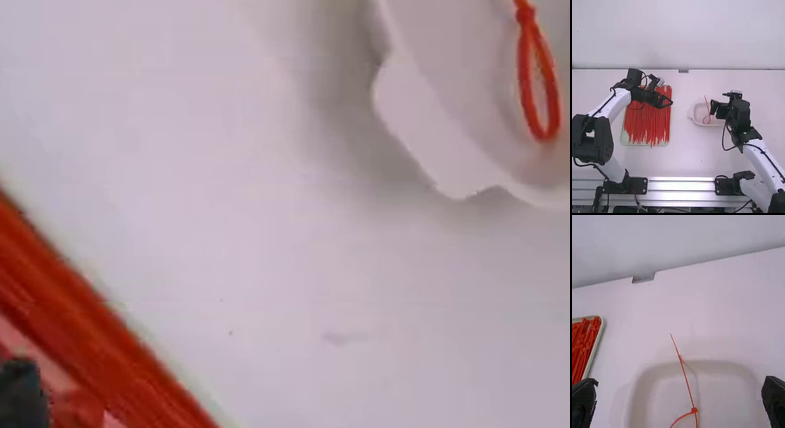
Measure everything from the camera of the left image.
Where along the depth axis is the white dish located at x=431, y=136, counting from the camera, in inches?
10.0 inches.
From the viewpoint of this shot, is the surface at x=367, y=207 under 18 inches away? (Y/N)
Y.
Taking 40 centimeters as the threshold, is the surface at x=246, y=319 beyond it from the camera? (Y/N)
N.
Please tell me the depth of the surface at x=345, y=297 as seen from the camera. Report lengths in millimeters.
276 millimeters.
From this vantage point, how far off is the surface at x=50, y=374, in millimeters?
222 millimeters.
